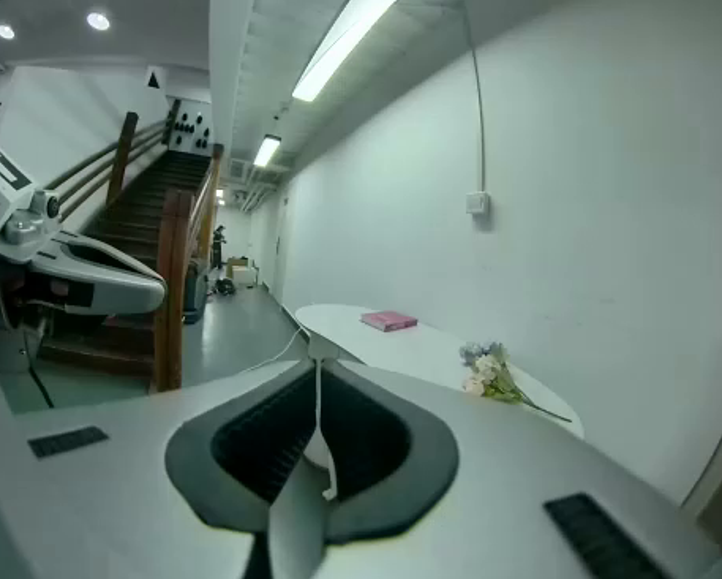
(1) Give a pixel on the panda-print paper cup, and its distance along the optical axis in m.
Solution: no panda-print paper cup in this image
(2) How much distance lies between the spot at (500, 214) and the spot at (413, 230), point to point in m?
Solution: 0.492
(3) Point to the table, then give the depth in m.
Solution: (422, 355), 0.776m
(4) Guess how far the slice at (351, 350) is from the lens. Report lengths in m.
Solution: no slice visible
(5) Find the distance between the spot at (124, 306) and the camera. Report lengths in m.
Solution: 0.134
